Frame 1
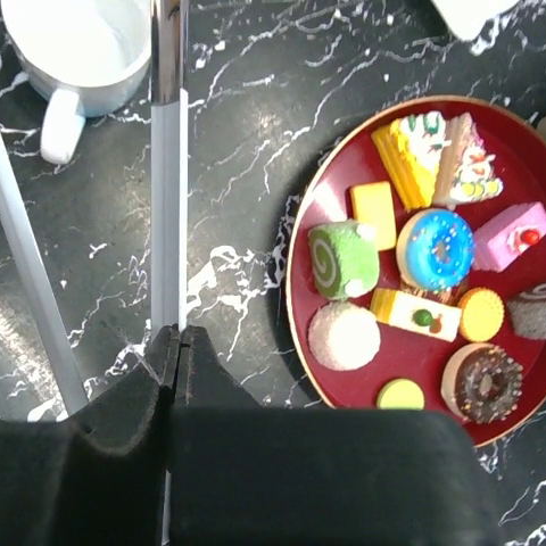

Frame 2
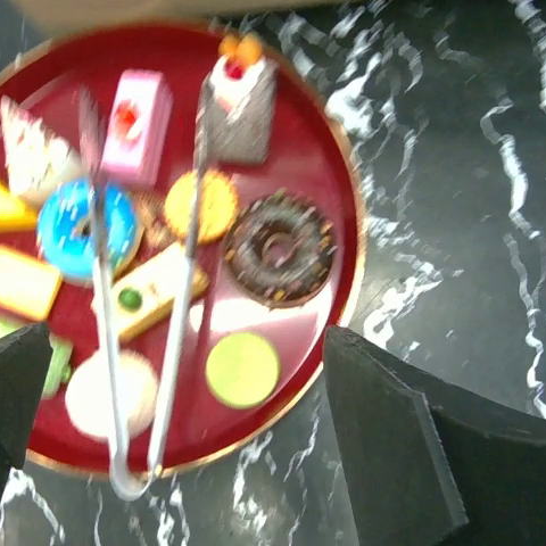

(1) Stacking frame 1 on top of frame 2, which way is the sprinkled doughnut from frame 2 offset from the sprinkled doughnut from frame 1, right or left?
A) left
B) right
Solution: A
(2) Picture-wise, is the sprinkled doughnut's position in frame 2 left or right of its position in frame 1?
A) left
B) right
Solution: A
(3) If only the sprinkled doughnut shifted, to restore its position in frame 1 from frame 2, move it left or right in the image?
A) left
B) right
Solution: B
